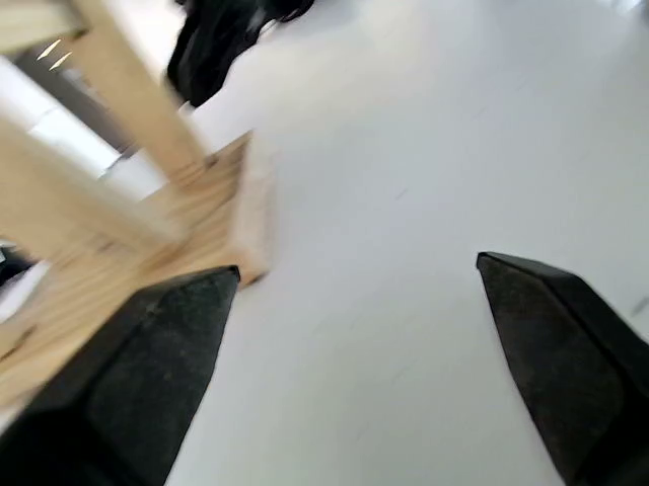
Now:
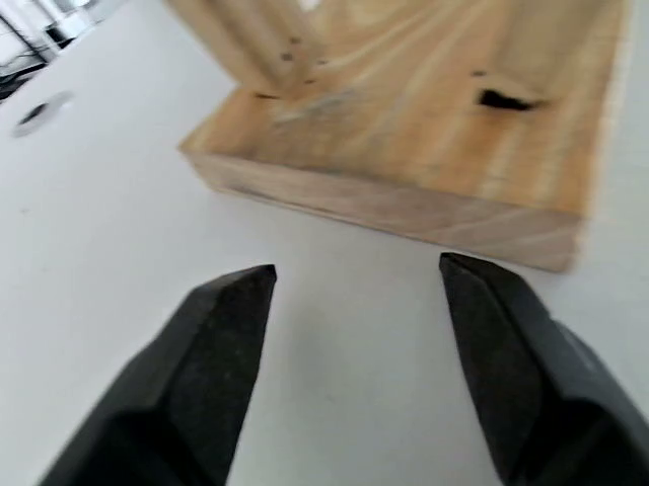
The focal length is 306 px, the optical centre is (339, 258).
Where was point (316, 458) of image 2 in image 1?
out of view
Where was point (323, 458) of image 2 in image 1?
out of view
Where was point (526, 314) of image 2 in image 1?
on the gripper
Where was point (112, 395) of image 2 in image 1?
on the gripper
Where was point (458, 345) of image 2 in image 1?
on the gripper
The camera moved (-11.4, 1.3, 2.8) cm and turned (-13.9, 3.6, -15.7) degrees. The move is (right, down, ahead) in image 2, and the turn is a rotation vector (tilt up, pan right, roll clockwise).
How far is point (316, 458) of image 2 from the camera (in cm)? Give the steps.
In image 1: out of view, so can't triangulate
Depth by eye ≈ 8.4 cm
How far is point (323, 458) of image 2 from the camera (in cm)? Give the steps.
In image 1: out of view, so can't triangulate
Depth by eye ≈ 8.4 cm
